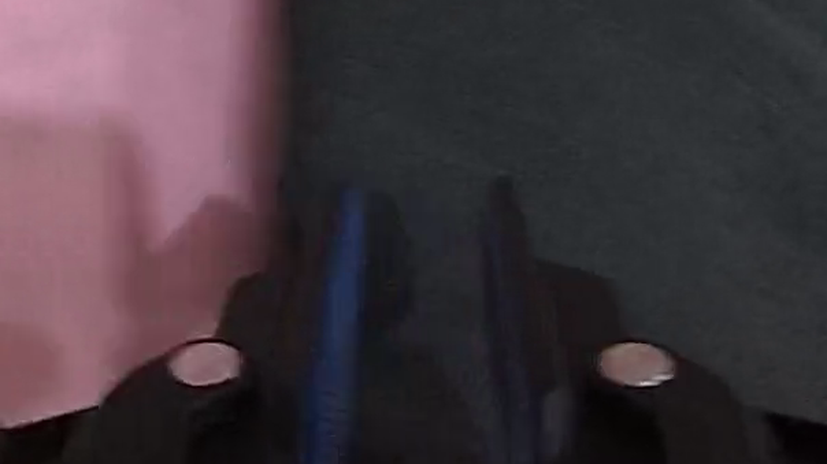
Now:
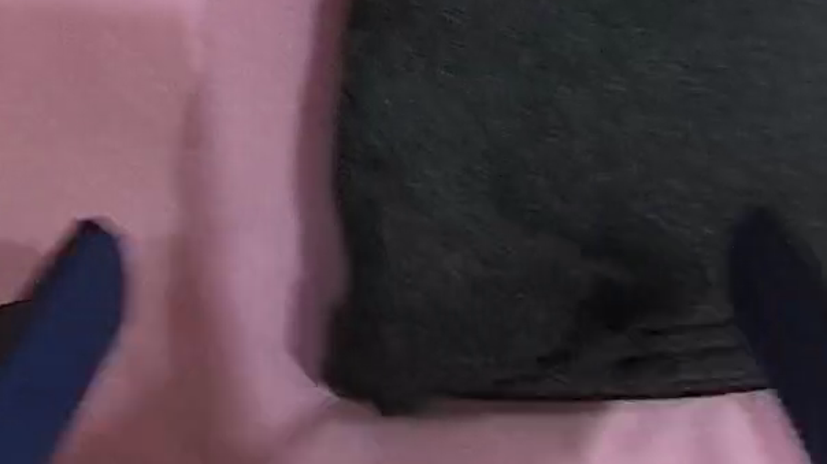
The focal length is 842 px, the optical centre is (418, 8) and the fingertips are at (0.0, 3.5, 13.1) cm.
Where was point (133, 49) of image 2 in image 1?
[60, 331]
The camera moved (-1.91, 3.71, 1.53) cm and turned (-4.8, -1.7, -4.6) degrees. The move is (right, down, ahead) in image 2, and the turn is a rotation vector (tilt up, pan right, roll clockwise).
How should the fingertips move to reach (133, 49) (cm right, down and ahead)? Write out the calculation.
Same point in image 1: (60, 331)
Lens distortion: too large to triangulate
Depth by eye ≈ 14.0 cm
Right of the camera ≈ -4.9 cm
Down from the camera ≈ 0.7 cm
From the fingertips = (right, down, depth) − fingertips = (-4.9, 0.7, 14.0) − (0.0, 3.5, 13.1) = (-4.9, -2.8, 0.9) cm
Between the fingers? no
